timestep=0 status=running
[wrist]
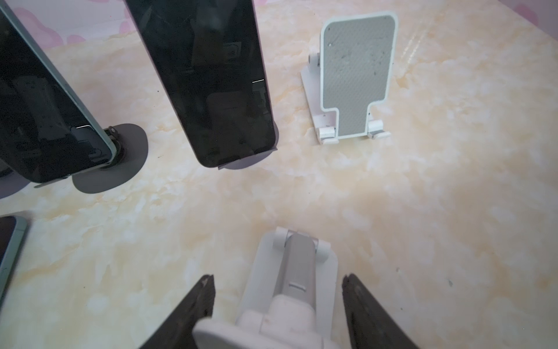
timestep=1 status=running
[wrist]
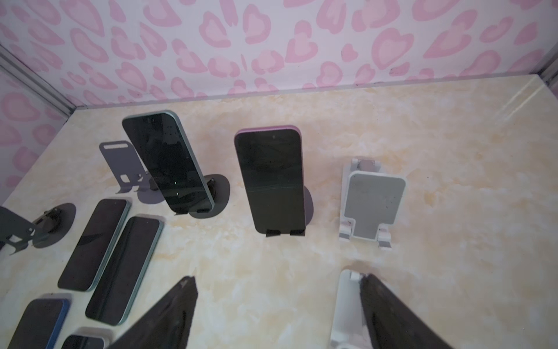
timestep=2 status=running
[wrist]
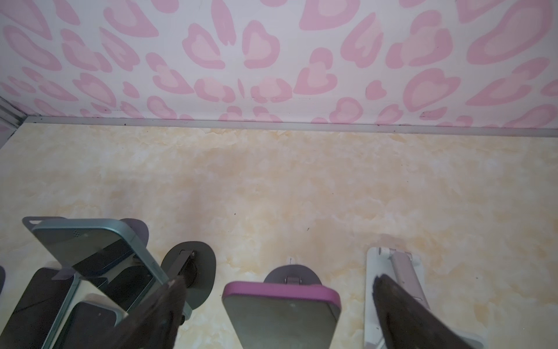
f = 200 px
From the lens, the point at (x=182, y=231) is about 11.8 inches away.
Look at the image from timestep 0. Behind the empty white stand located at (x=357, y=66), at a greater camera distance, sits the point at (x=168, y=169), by 1.5 inches.
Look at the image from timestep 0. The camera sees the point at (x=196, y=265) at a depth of 6.6 inches.
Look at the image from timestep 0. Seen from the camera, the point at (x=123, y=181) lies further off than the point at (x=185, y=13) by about 3.6 inches.
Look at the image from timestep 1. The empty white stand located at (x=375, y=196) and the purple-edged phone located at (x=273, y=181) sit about 5.0 inches from each other.
